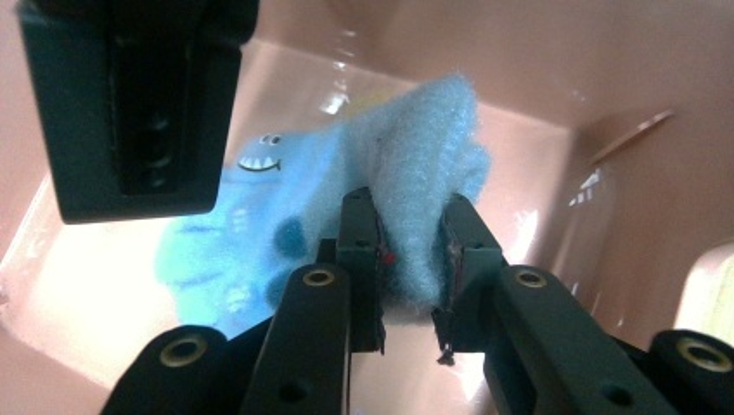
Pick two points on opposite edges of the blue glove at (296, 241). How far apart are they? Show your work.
True span ≈ 12.0 cm
Endpoints: (166, 283), (486, 181)
Apparent span = √((486 − 166)² + (283 − 181)²) = 336 px
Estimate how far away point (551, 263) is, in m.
0.14
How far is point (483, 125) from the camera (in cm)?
15.9
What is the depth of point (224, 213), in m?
0.14
